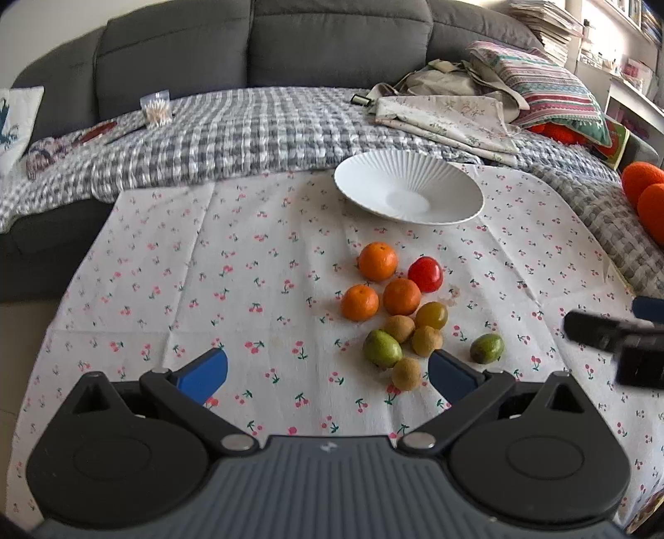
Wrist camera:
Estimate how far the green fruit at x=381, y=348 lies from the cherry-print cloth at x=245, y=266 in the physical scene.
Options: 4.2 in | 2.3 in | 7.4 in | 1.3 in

7.4 in

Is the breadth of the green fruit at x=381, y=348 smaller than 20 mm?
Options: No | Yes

No

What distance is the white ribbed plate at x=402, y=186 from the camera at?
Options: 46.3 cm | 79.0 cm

46.3 cm

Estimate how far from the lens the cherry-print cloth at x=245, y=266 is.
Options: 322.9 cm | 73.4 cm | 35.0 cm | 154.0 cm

35.0 cm

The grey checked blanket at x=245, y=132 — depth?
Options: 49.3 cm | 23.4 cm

49.3 cm

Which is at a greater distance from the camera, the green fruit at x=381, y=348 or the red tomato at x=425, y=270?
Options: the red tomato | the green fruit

the red tomato

